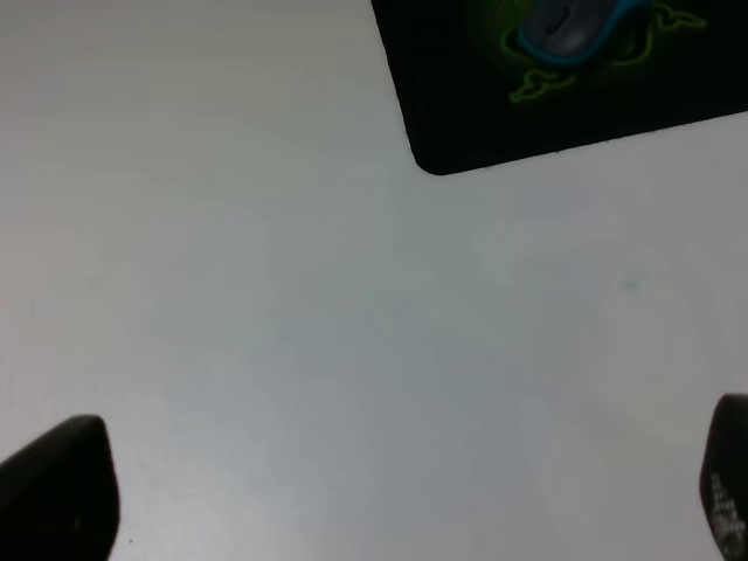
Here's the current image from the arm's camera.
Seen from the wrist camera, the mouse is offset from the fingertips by 0.120 metres to the right.
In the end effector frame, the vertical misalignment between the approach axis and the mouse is 0.044 metres up.
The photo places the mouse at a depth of 0.477 metres.
